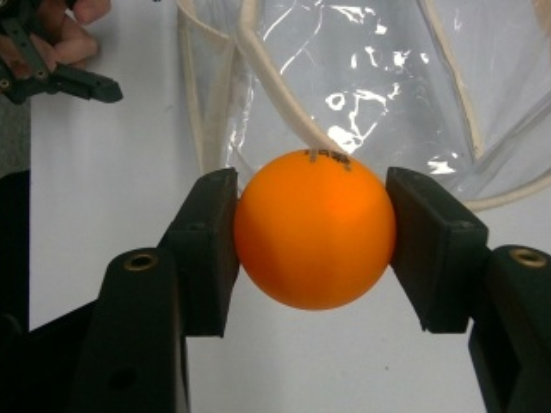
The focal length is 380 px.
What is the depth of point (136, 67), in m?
0.356
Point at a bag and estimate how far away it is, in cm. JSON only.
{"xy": [472, 92], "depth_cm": 33.4}
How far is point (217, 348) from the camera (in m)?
0.297
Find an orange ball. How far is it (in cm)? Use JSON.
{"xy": [314, 215], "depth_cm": 8.9}
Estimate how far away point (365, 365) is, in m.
0.291
